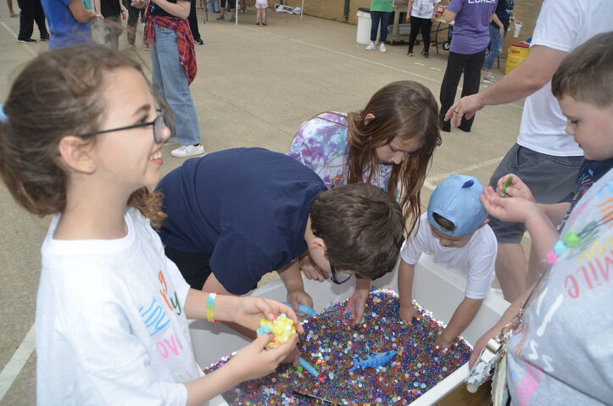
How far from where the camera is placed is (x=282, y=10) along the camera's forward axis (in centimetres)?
1249

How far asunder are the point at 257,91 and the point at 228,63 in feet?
5.00

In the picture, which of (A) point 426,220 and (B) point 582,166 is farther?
(A) point 426,220

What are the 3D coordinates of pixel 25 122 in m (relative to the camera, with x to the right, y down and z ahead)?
(-0.49, -0.14, 0.72)

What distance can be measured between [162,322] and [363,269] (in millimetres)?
586

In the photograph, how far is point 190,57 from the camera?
10.5 feet

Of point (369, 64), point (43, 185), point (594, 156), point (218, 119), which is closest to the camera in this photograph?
point (43, 185)

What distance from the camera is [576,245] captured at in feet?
2.46

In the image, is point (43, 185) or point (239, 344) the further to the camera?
point (239, 344)

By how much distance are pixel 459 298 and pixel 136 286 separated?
146 centimetres

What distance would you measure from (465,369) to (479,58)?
3750 mm

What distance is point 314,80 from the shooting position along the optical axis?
5891 millimetres

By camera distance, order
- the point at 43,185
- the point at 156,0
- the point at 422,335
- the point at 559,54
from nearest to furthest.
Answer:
1. the point at 43,185
2. the point at 559,54
3. the point at 422,335
4. the point at 156,0

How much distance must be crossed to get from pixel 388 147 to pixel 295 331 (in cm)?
83

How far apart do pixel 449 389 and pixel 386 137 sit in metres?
0.89

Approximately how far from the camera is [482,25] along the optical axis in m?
4.13

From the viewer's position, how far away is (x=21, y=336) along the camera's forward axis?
180 centimetres

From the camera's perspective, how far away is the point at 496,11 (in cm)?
624

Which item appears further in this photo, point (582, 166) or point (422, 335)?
point (422, 335)

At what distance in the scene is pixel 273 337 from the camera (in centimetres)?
109

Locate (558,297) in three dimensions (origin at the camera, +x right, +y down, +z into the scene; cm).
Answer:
(44, 16, 72)

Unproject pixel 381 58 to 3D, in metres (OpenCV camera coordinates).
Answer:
(1.34, -2.61, 7.41)

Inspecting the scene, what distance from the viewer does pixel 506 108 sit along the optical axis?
5.40 metres
